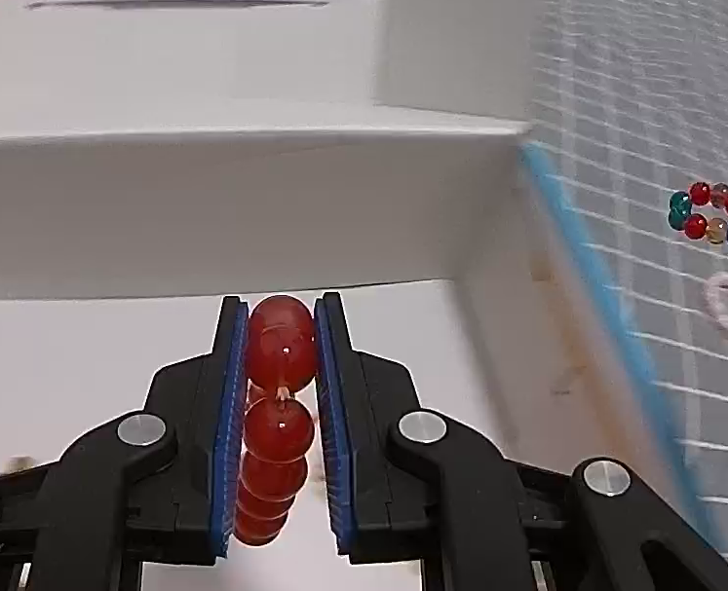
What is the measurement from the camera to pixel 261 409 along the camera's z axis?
11.0 cm

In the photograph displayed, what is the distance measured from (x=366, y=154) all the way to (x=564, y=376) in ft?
0.459

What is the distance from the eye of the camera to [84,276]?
11.55 inches

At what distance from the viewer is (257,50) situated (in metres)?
0.439

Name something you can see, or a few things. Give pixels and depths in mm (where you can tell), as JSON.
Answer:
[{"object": "open white box", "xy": [186, 238], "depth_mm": 286}, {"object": "red bead bracelet", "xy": [279, 418]}]

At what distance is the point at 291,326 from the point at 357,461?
4.0 cm

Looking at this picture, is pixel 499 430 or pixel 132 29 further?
pixel 132 29

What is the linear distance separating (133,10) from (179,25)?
0.130 feet

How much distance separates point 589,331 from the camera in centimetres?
25.0

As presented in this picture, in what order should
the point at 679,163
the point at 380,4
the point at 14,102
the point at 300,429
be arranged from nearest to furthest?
the point at 300,429 < the point at 14,102 < the point at 380,4 < the point at 679,163

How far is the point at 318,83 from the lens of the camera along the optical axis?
0.461 metres

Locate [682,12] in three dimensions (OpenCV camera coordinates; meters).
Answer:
(0.532, -0.417, 0.787)

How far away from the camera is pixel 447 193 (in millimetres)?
307

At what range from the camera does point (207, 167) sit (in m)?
0.252

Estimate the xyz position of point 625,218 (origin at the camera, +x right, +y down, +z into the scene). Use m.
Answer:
(0.216, -0.054, 0.458)

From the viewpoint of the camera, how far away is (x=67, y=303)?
30.5 centimetres

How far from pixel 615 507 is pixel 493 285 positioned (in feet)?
0.893

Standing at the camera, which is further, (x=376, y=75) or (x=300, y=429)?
(x=376, y=75)
